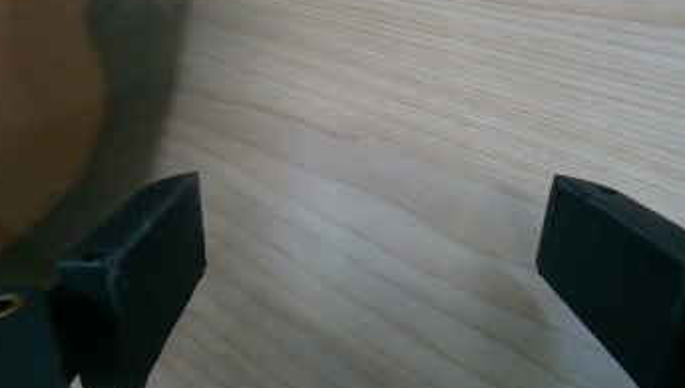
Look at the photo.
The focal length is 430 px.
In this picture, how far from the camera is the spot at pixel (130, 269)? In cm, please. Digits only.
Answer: 6.6
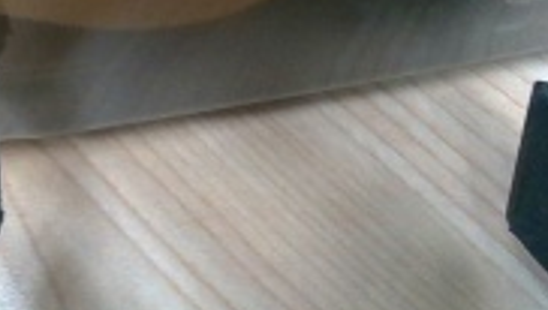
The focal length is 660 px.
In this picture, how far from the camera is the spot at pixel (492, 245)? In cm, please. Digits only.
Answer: 11.9
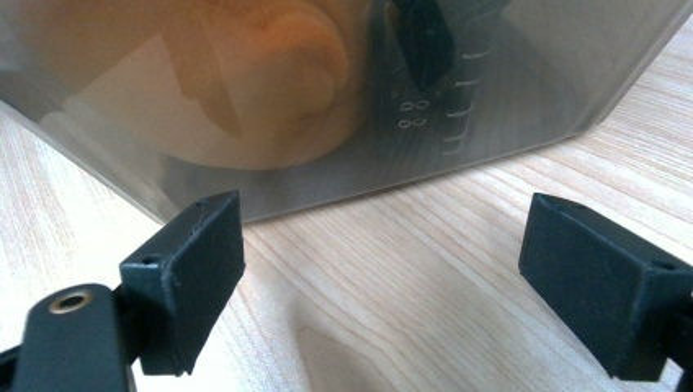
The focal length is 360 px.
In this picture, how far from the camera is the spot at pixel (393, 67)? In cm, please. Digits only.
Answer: 9.3
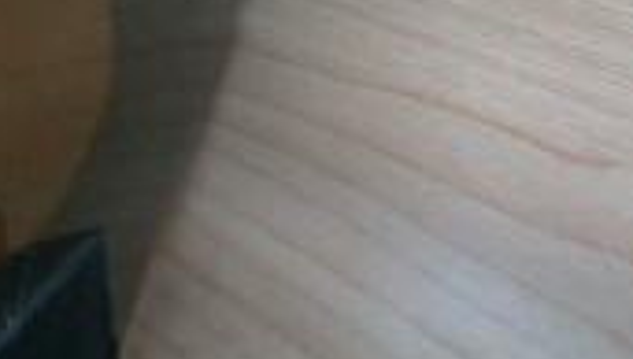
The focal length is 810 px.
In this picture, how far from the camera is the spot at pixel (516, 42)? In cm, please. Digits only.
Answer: 15.6
